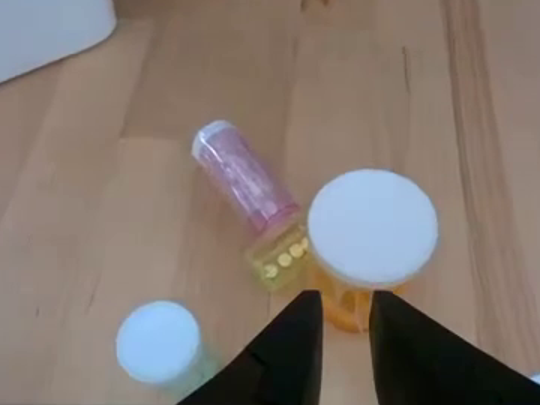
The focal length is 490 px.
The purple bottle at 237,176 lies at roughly 239 mm from the camera.
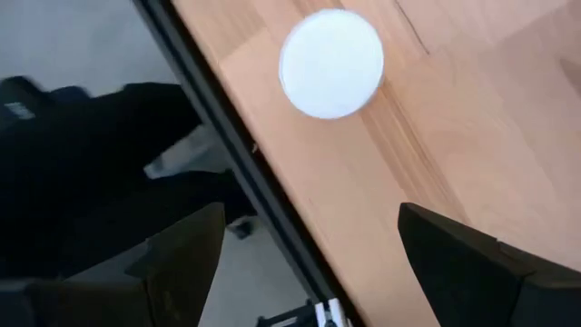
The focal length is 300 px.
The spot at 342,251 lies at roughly 213 mm from the camera.
